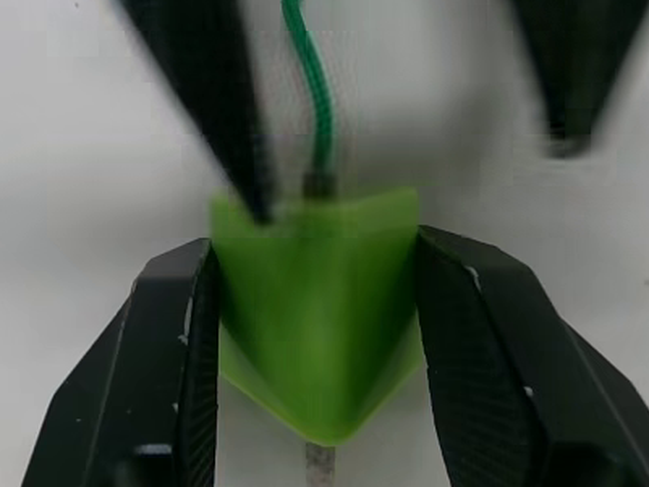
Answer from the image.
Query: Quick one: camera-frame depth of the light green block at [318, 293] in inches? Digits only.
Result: 3.4
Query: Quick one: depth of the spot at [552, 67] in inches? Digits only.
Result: 2.8
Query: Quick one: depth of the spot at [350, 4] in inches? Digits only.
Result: 4.1
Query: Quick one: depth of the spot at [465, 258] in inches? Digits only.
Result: 3.2
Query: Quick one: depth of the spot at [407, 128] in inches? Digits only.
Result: 4.1
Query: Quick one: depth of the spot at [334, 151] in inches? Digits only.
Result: 4.1
